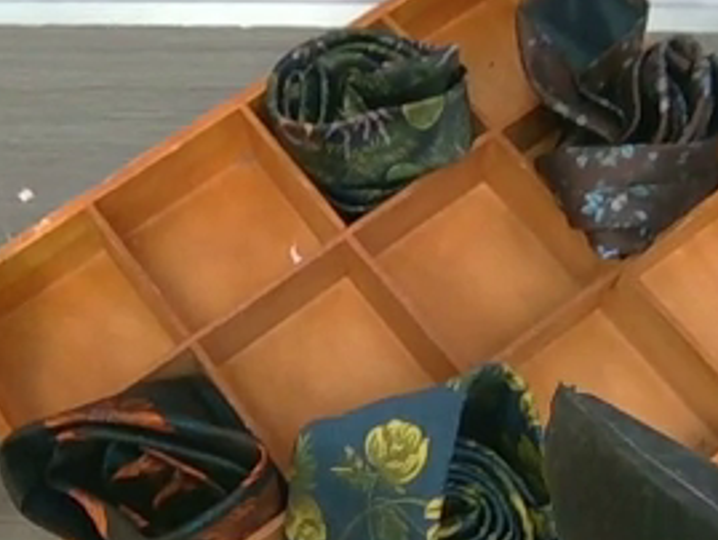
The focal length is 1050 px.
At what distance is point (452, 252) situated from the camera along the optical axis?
0.504 meters

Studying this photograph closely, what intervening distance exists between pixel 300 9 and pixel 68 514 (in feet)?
1.005

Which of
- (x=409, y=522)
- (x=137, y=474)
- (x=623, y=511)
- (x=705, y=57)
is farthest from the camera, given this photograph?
(x=705, y=57)

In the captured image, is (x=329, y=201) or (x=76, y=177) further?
(x=76, y=177)

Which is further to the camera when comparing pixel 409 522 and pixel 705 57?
pixel 705 57

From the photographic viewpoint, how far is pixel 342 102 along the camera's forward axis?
478 mm

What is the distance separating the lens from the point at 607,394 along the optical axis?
478 mm

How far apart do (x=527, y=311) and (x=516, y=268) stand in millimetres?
22

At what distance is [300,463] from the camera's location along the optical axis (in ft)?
1.310

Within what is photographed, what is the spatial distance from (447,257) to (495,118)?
7.6cm

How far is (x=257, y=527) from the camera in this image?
1.332ft

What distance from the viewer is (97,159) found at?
53.1 cm

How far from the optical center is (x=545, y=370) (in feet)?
1.579

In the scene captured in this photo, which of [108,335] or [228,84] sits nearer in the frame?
[108,335]

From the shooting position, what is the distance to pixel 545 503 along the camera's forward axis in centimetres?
41.3

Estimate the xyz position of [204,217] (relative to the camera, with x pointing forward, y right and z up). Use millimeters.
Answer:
(512, -77, 25)

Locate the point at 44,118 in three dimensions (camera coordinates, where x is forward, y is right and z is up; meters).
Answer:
(0.541, -0.166, 0.079)

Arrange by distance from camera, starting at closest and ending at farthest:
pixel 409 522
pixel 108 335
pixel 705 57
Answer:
1. pixel 409 522
2. pixel 705 57
3. pixel 108 335

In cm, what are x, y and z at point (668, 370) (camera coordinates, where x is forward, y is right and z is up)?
(47.1, 13.4, -4.4)

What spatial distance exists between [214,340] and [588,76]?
0.207m

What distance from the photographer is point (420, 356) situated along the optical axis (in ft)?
1.548

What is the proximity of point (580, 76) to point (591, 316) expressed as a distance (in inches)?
4.29

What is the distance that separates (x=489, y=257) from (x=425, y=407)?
0.444 feet
